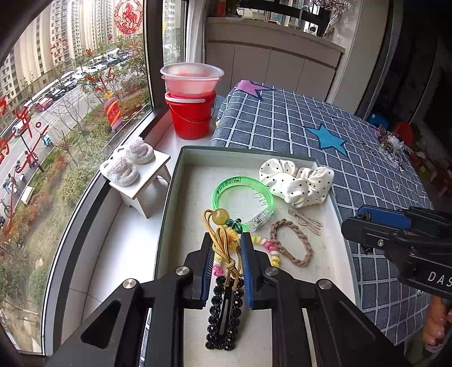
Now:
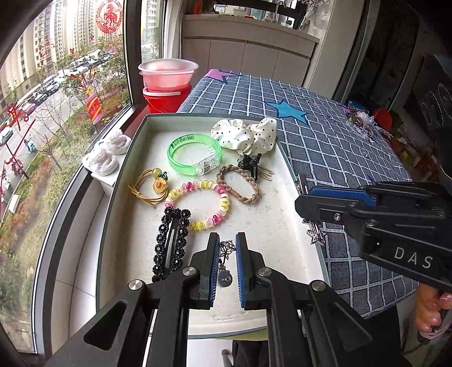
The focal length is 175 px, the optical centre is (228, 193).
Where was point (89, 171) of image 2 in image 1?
[108, 180]
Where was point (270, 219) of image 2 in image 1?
hidden
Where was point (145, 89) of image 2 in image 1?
[168, 94]
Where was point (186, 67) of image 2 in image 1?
[211, 73]
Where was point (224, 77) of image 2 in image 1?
[257, 91]
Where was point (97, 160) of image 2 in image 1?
[116, 170]
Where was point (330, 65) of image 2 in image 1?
[356, 77]
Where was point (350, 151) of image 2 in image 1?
[385, 187]
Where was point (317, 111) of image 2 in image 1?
[353, 137]
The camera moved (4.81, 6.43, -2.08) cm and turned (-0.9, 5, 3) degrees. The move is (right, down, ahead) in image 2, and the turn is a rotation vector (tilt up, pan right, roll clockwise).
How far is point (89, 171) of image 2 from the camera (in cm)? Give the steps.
Same point in image 1: (108, 180)
Lens distortion: too large to triangulate
Estimated depth ≈ 65.7 cm
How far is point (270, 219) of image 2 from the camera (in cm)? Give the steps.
Same point in image 1: hidden, so can't triangulate
Estimated depth ≈ 20.1 cm
